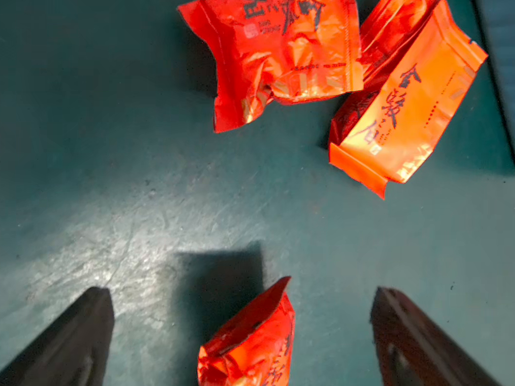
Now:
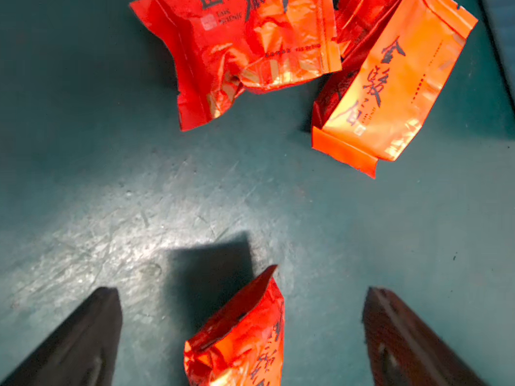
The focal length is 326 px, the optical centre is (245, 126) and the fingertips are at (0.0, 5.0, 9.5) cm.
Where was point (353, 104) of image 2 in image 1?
[371, 123]
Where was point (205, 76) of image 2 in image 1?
[242, 81]
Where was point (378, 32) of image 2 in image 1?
[398, 57]
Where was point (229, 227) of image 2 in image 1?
[244, 236]
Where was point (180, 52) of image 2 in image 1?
[220, 56]
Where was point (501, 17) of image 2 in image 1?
[504, 57]
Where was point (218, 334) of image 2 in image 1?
[234, 341]
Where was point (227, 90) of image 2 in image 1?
[261, 97]
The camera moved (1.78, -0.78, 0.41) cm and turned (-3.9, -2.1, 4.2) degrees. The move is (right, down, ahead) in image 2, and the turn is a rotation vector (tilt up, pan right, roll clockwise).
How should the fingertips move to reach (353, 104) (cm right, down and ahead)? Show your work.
In image 1: (371, 123)
Lens distortion: small
With the camera's turn undone = (371, 123) rotated by (3.9, 2.1, -4.2) degrees = (384, 91)
Disparity in x = 384 - 353 = 31 px
Pixels from centre = 384 - 245 = 139 px
Depth = (focal length × move right - pixels from centre × move ahead) / disparity = (326 × 1.78 - 139 × 0.41) / 31 = (580.28 - 56.99) / 31 = 523.29 / 31 = 16.9 cm
Right of the camera = (x - centre x) × depth / focal length = (353 - 245) × 16.9 / 326 = 5.6 cm
Down from the camera = (y - centre y) × depth / focal length = (104 - 126) × 16.9 / 326 = -1.1 cm
From the fingertips = (right, down, depth) - fingertips = (5.6, -1.1, 16.9) - (0.0, 5.0, 9.5) = (5.6, -6.1, 7.4) cm
Would closing now pinch that exact spot? no
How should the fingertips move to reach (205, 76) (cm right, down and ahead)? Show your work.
In image 1: (242, 81)
Lens distortion: small
With the camera's turn undone = (242, 81) rotated by (3.9, 2.1, -4.2) degrees = (250, 58)
Disparity in x = 250 - 205 = 45 px
Pixels from centre = 250 - 245 = 5 px
Depth = (focal length × move right - pixels from centre × move ahead) / disparity = (326 × 1.78 - 5 × 0.41) / 45 = (580.28 - 2.05) / 45 = 578.23 / 45 = 12.8 cm
Right of the camera = (x - centre x) × depth / focal length = (205 - 245) × 12.8 / 326 = -1.6 cm
Down from the camera = (y - centre y) × depth / focal length = (76 - 126) × 12.8 / 326 = -2.0 cm
From the fingertips = (right, down, depth) - fingertips = (-1.6, -2.0, 12.8) - (0.0, 5.0, 9.5) = (-1.6, -7.0, 3.3) cm
Would closing now pinch that exact spot? no
